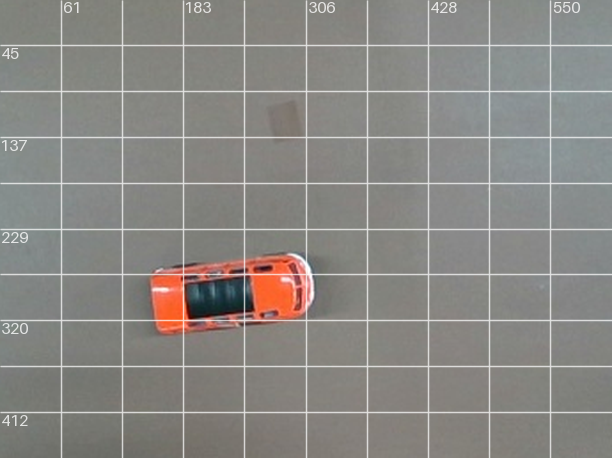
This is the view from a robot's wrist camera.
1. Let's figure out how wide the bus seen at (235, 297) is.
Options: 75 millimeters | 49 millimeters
49 millimeters
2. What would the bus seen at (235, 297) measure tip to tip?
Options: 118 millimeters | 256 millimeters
118 millimeters
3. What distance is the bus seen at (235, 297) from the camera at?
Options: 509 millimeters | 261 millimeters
509 millimeters
